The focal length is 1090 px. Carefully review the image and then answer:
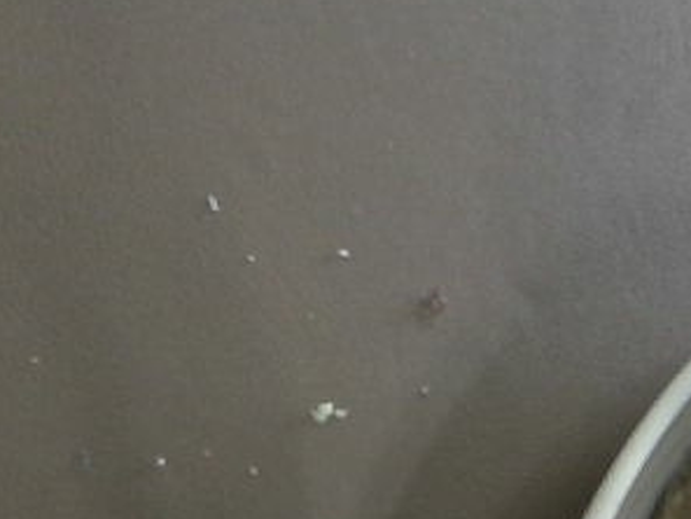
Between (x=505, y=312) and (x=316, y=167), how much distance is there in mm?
39

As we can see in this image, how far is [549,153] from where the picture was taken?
18.2cm

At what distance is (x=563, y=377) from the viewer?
0.178 m

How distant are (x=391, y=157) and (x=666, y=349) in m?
0.059

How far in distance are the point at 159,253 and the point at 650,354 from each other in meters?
0.085

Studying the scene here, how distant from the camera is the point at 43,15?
15.8 centimetres

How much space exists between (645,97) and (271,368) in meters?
0.082

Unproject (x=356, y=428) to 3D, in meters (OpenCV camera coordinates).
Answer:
(0.002, 0.026, 0.167)

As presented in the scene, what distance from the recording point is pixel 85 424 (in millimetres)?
155

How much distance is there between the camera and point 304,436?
16.4 cm

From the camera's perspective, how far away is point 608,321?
0.182m

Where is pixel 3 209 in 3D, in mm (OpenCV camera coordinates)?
(-47, -7, 154)

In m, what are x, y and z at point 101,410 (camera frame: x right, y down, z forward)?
(-0.034, 0.021, 0.155)

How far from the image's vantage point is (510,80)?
0.180 meters

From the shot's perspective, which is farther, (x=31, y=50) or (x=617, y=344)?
(x=617, y=344)

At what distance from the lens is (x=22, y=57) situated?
0.514 ft

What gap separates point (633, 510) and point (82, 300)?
0.092m

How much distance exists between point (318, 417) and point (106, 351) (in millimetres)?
33

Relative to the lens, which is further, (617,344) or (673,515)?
(617,344)

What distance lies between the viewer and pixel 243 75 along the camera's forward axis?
0.546 feet
